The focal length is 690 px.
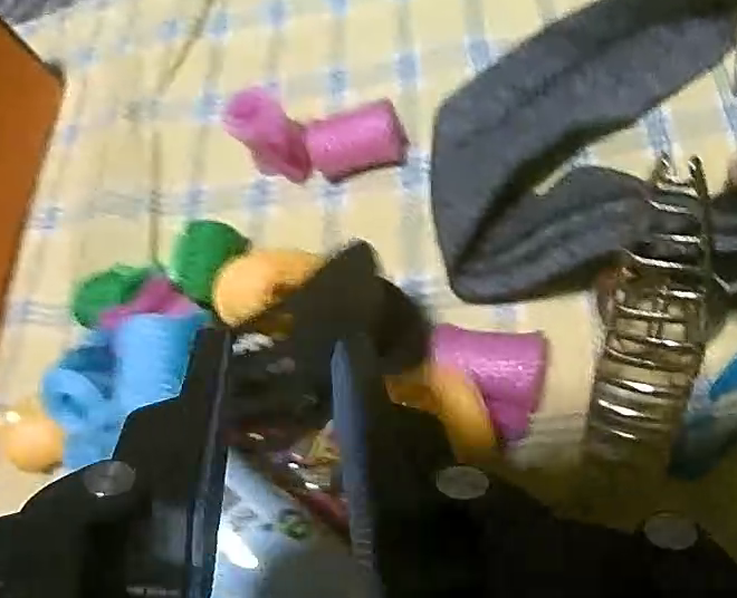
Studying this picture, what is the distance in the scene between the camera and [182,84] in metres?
0.287

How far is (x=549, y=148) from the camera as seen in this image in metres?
0.210

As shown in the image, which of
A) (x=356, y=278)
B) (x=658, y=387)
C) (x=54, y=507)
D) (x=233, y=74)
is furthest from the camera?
(x=233, y=74)

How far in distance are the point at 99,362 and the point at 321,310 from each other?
83mm

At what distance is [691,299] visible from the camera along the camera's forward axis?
0.147 meters

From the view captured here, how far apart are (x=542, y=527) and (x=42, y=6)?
40.8 centimetres

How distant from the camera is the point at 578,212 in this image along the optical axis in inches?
7.14

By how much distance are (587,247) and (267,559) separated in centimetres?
11.3

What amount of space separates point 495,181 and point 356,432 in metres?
0.128

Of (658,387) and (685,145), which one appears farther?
(685,145)

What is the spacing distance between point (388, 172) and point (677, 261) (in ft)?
0.398

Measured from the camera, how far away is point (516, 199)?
0.687 feet

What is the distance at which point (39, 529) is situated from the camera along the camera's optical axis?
72 mm

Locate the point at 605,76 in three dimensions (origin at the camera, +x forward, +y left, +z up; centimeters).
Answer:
(21.8, -8.3, 7.2)

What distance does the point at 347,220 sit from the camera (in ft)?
0.791

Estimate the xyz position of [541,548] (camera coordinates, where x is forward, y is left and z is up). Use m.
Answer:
(0.078, -0.021, -0.030)

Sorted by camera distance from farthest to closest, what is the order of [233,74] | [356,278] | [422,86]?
[233,74], [422,86], [356,278]

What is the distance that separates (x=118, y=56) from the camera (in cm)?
30.8

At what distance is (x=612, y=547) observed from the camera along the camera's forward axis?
77 millimetres

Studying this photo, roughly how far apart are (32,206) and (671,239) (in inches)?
10.60

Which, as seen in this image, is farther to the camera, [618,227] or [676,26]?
[676,26]

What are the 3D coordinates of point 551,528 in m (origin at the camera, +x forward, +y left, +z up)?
(0.080, -0.023, -0.029)

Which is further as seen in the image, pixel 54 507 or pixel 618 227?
pixel 618 227
